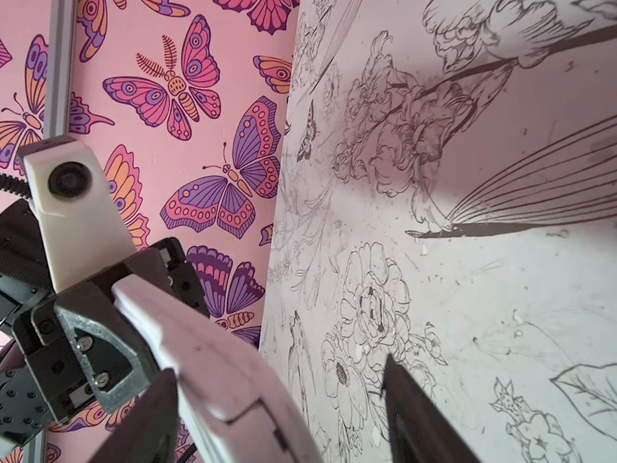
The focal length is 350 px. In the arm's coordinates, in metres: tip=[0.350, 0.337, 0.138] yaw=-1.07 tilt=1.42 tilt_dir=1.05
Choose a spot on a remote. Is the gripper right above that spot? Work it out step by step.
Remote: at (223, 369)
Spot straight below the gripper: (613, 388)
Error right in the picture ≈ 0.006 m (measured parallel to the ground, though from here the point appears left of the landing spot)
Error up in the picture ≈ 0.004 m
Picture right, in the arm's axes = (cos(yaw), sin(yaw)) = (cos(-1.07), sin(-1.07)) = (0.480, -0.877)
Picture up, in the arm's axes = (-sin(yaw), cos(yaw)) = (0.877, 0.480)
Move = error right × picture right + error up × picture up = 0.006 × (0.480, -0.877) + 0.004 × (0.877, 0.480) = (0.006, -0.003) m
Target = tip + move = (0.350, 0.337) + (0.006, -0.003) = (0.356, 0.334) m
Length of the move = √(0.006² + (-0.003)²) = 0.007 m
Lined up (within 0.02 m)? 0.007 < 0.02, so yes
